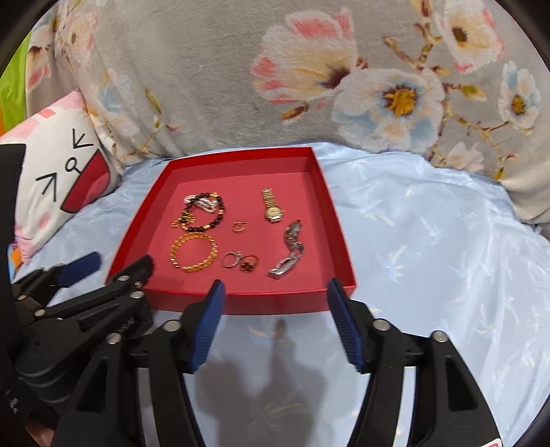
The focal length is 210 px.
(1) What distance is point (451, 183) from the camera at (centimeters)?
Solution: 31.1 cm.
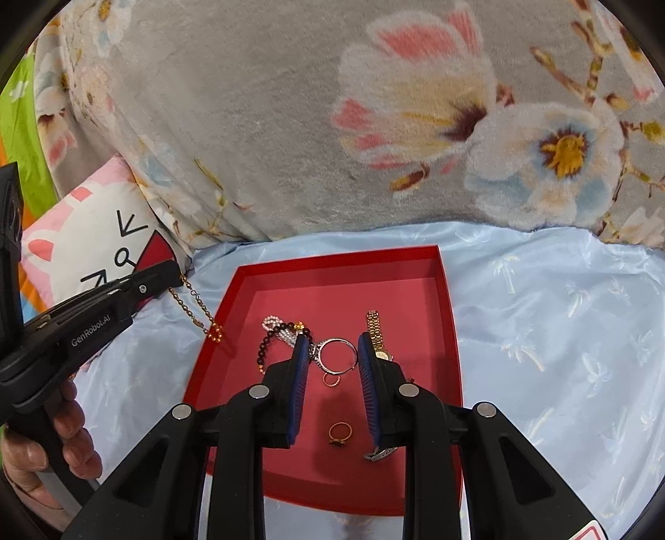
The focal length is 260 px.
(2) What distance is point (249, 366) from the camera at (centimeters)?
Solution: 26.6 cm.
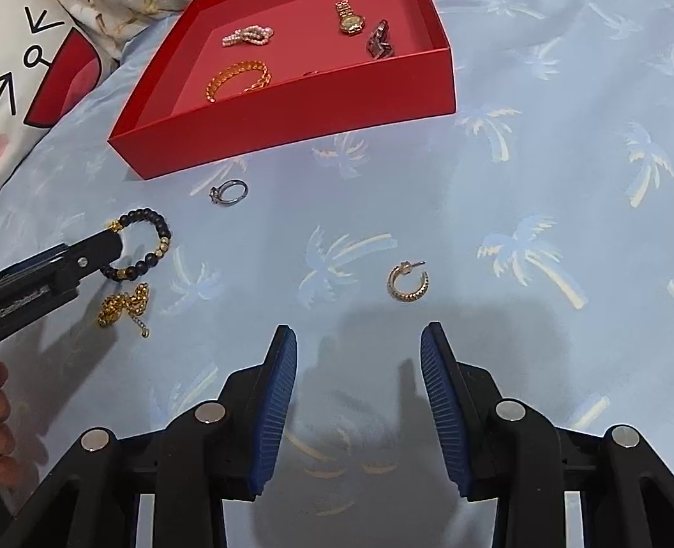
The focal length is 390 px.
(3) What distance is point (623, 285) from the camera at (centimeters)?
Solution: 13.9 cm.
